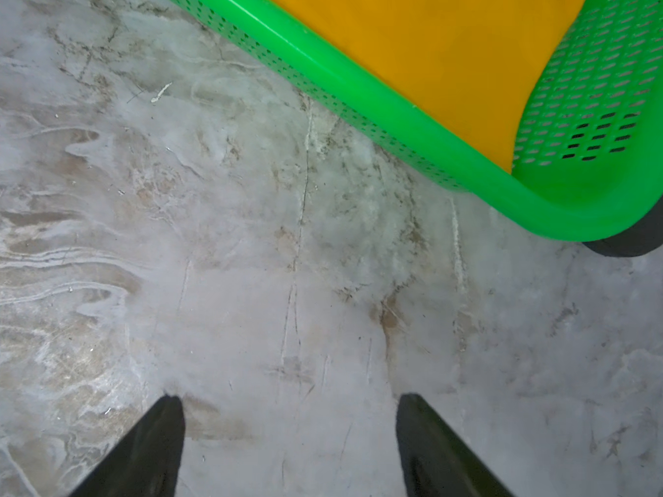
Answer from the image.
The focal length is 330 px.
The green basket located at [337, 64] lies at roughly 13.9 cm from the camera.
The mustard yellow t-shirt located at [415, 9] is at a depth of 18.3 cm.
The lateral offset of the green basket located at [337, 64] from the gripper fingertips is 1.7 cm to the right.
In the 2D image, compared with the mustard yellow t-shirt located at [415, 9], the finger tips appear lower.
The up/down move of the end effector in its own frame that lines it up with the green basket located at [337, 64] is 8.2 cm up.
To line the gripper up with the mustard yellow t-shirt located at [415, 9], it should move 6.6 cm to the right and 10.6 cm up.
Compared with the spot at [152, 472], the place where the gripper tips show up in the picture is higher.
